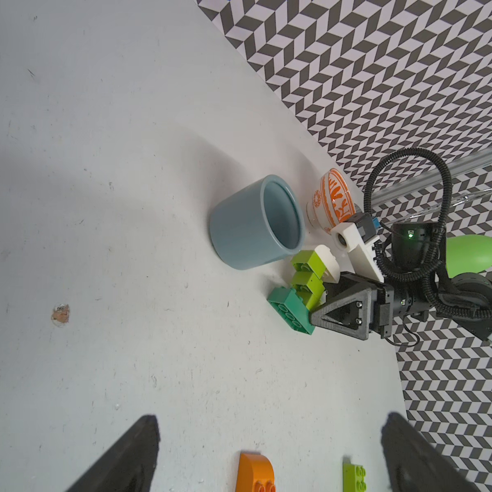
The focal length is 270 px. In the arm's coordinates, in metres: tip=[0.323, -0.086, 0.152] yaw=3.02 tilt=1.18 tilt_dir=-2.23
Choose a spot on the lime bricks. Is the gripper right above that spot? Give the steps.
Lime bricks: pixel (306, 272)
Going straight down, the gripper lands at: (89, 413)
Offset right in the picture ≈ 0.214 m
Offset up in the picture ≈ 0.153 m
Picture right, in the arm's axes = (cos(yaw), sin(yaw)) = (cos(3.02), sin(3.02)) = (-0.993, 0.121)
Picture up, in the arm's axes = (-sin(yaw), cos(yaw)) = (-0.121, -0.993)
Move = offset right · picture right + offset up · picture up = 0.214 · (-0.993, 0.121) + 0.153 · (-0.121, -0.993) = (-0.231, -0.126) m
Goal = tip + move = (0.323, -0.086) + (-0.231, -0.126) = (0.092, -0.212) m
Length of the move = √((-0.231)² + (-0.126)²) = 0.263 m
Lined up (within 0.02 m)? 0.263 ≥ 0.02, so no
